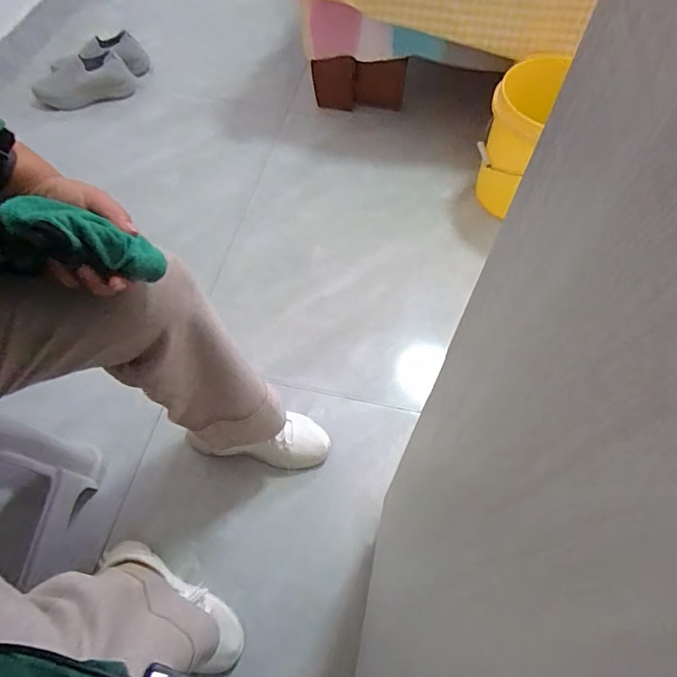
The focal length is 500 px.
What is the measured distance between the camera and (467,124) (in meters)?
1.162

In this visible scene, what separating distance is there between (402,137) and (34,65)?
0.952 m

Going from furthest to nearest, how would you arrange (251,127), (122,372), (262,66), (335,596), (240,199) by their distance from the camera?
(262,66) → (251,127) → (240,199) → (335,596) → (122,372)

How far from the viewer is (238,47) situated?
1439 mm

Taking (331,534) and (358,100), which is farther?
(358,100)

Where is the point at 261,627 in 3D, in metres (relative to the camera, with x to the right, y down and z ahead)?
(-0.114, 0.426, 0.734)

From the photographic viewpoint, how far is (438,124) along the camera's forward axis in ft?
3.901

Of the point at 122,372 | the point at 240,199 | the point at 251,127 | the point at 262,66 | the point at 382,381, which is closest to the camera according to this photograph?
the point at 122,372

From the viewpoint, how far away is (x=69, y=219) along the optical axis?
0.400 meters

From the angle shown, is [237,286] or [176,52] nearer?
[237,286]

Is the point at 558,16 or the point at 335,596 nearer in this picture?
the point at 335,596

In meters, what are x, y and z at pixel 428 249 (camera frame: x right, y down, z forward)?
(0.198, -0.196, 1.095)

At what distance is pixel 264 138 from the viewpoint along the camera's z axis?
1220 mm

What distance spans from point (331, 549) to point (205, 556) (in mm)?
195

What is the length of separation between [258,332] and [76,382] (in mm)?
329

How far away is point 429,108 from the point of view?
1.178m

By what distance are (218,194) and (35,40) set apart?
2.296ft

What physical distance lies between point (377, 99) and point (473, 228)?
0.401m

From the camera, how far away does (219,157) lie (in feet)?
3.920

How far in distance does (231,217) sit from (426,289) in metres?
0.448

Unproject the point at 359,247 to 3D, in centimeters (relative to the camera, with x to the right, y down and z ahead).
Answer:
(4.5, -19.8, 108.8)

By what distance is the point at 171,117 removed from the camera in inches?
51.12

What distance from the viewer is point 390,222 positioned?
1.118 metres
